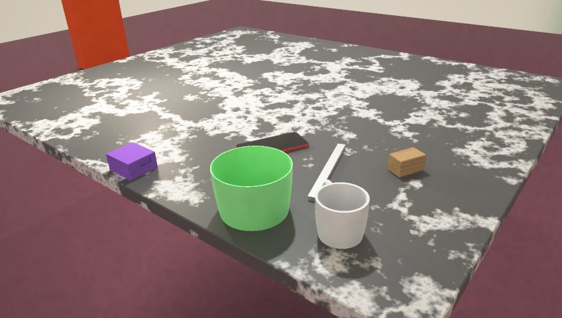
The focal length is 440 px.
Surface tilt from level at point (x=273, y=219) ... 83°
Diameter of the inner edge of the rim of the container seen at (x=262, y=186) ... 12.6 cm
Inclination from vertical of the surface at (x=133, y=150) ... 90°
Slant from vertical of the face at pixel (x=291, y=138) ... 90°
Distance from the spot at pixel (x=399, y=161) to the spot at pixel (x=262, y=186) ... 29.2 cm
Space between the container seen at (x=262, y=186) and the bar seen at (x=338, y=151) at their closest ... 3.5 cm
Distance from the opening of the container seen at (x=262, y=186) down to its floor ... 8.2 cm
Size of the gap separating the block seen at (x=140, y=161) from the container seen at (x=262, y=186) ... 18.4 cm
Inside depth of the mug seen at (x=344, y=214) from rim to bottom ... 6.6 cm
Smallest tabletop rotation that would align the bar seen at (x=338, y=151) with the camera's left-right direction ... 69°
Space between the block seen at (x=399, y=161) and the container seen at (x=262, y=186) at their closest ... 21.2 cm
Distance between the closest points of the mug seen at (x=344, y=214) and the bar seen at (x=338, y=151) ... 2.7 cm
